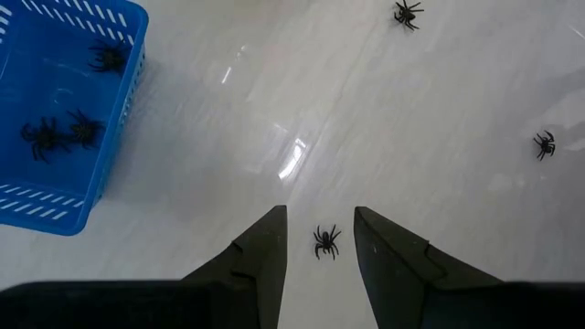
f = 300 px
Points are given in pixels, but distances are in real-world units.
Query: Distance, the spot at column 532, row 96 to the spot at column 407, row 166?
Result: 185 mm
Query: Now find how far the spot at column 352, row 26 is from the spot at column 186, row 29.
Result: 154 mm
Query: From the camera's point of view, is the spot at column 432, row 92 more than 700 mm away? Yes or no?
Result: no
